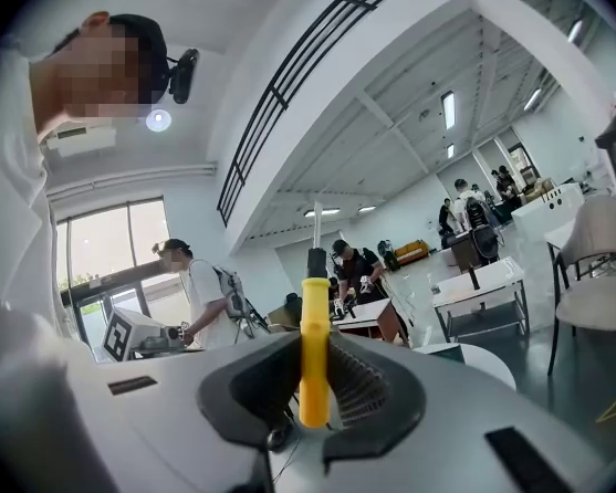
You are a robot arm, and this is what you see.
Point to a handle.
column 312, row 350
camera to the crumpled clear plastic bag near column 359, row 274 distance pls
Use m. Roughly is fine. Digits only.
Not in frame
